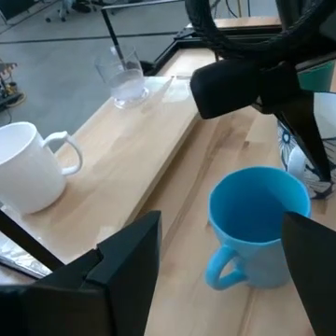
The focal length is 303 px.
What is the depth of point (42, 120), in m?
2.46
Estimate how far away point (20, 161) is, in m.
0.33
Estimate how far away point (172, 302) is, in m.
0.32
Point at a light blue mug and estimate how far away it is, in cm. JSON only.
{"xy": [258, 224], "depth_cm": 33.6}
